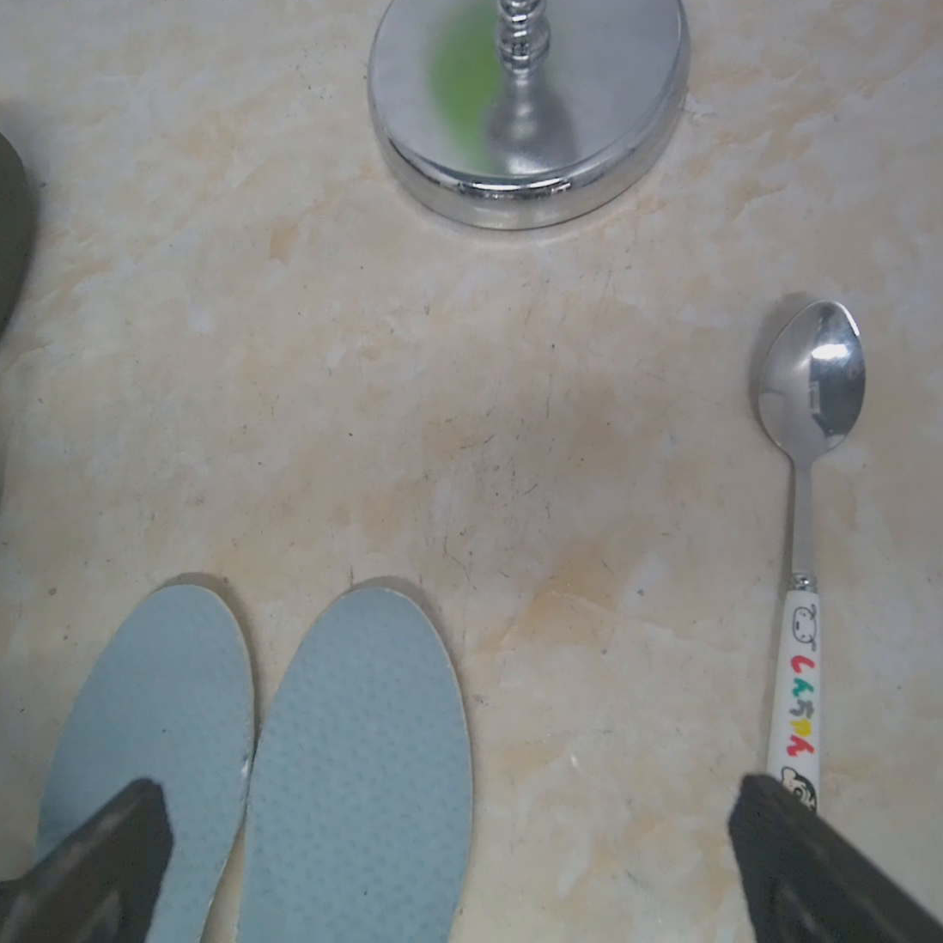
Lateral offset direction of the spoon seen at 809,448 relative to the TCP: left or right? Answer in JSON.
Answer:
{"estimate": "right"}
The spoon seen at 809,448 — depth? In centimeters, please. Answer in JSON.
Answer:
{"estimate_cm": 21.6}
